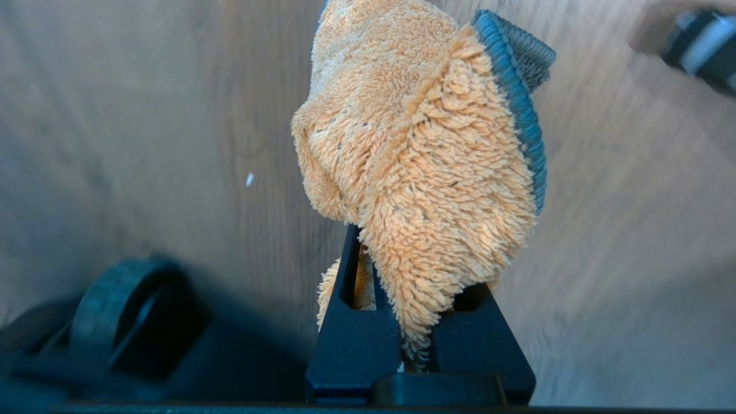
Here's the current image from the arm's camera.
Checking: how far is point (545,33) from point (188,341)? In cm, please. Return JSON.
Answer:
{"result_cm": 51.8}
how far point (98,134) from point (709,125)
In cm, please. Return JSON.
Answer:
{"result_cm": 56.5}
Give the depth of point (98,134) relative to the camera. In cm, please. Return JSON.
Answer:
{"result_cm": 38.8}
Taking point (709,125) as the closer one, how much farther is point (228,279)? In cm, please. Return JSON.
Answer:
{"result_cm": 20.6}
